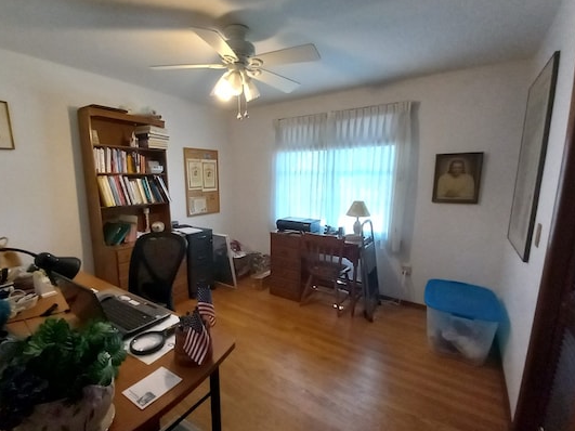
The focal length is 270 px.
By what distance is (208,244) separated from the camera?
3.15 metres

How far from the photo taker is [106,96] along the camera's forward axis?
8.24 ft

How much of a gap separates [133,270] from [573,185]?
2.37m

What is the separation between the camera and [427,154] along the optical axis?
9.24 feet

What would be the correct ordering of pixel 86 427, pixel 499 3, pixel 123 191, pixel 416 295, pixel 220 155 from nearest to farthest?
pixel 86 427
pixel 499 3
pixel 123 191
pixel 416 295
pixel 220 155

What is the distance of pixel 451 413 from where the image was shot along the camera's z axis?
1669 mm

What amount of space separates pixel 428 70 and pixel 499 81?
564 millimetres

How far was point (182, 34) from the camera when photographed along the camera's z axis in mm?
1780

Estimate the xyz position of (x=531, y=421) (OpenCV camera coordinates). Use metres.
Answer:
(1.21, 1.03, 1.42)

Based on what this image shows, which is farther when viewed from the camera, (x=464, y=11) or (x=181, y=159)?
(x=181, y=159)

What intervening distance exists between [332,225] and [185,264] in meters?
1.80

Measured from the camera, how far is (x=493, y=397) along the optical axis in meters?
1.80

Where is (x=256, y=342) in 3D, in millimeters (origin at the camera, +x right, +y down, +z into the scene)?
(-283, 1100, 2271)

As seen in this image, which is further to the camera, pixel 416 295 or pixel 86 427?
pixel 416 295

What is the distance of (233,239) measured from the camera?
13.6ft

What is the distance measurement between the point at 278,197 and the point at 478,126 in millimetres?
2183

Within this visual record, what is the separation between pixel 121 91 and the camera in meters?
2.62

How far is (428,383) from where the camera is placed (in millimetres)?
1895

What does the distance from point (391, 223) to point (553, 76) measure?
5.39ft

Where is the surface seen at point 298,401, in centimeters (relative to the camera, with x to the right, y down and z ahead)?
(6, 119, 169)

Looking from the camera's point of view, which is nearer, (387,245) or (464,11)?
(464,11)

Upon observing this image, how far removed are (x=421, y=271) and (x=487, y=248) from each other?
1.99 ft

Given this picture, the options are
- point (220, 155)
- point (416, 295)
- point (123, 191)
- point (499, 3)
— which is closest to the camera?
point (499, 3)
